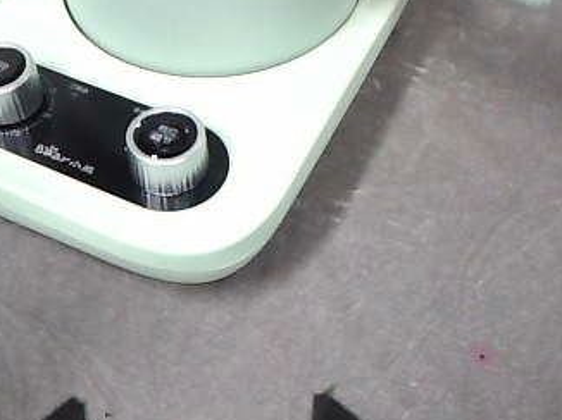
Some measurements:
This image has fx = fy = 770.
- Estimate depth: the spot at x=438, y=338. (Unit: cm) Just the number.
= 35.1
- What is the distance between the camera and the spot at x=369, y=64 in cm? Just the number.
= 39.5
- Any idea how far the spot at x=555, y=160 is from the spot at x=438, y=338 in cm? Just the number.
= 12.5
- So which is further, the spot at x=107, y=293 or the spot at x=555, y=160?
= spot at x=555, y=160
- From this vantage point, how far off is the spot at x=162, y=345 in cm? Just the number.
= 34.0
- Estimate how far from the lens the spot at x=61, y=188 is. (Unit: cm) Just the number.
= 31.9
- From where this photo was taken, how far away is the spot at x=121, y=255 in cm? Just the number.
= 31.7
